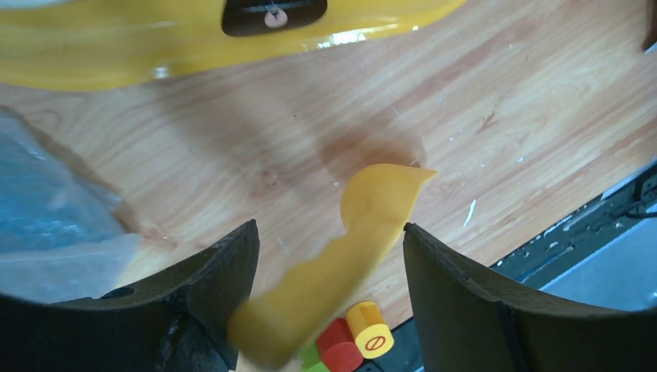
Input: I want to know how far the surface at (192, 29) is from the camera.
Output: 15.4 centimetres.
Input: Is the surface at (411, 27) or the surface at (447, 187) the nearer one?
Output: The surface at (411, 27).
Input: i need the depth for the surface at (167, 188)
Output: 22.7 centimetres.
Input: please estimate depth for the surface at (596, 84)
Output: 31.2 centimetres.
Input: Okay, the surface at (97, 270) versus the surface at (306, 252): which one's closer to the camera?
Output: The surface at (97, 270).
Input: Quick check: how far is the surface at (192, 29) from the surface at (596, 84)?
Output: 35.2 centimetres.
